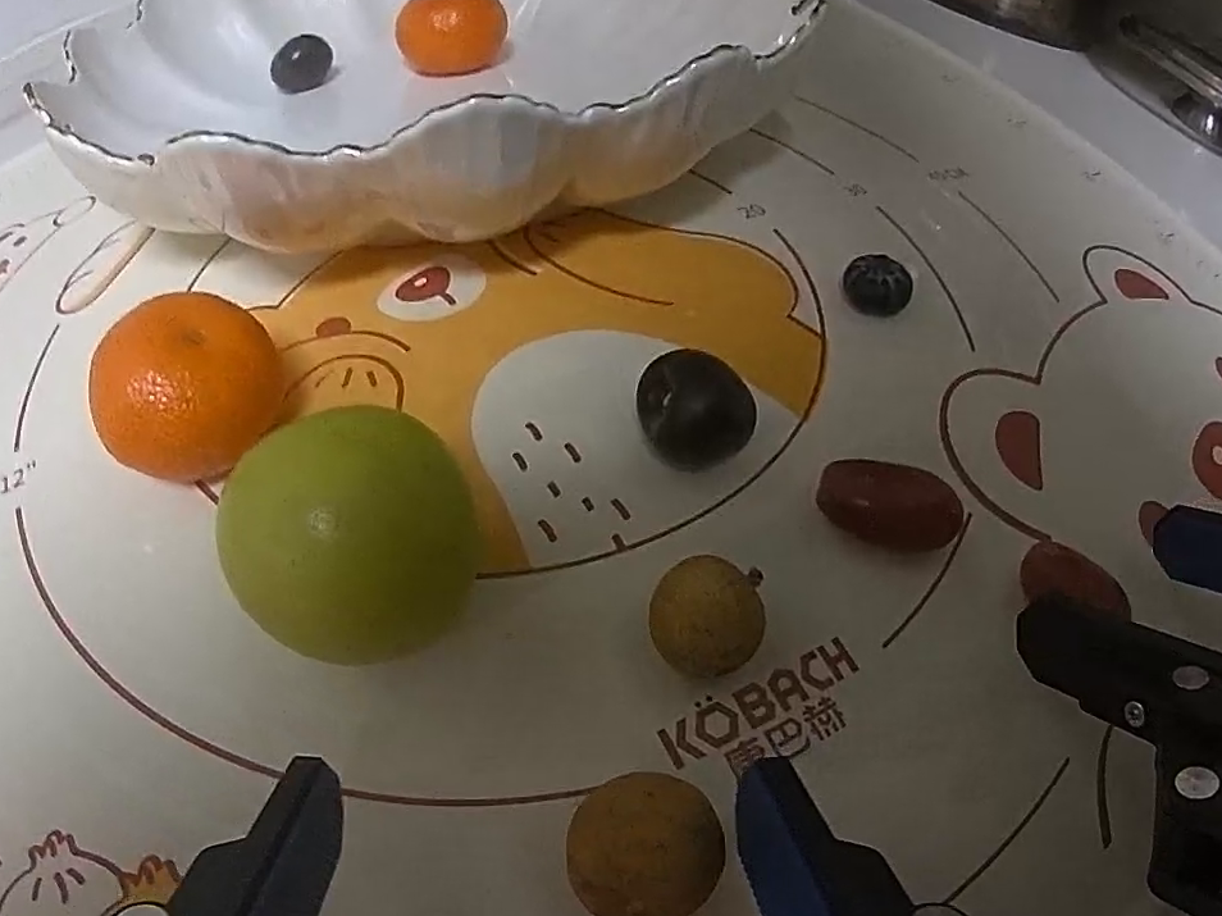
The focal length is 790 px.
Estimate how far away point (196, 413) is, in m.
0.158
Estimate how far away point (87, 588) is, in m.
0.168
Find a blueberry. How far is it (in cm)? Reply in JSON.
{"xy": [301, 60], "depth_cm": 27.0}
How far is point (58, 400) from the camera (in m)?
0.203
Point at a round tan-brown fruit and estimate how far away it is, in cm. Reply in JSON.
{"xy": [643, 834], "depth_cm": 11.7}
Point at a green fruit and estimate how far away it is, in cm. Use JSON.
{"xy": [351, 546], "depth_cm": 12.6}
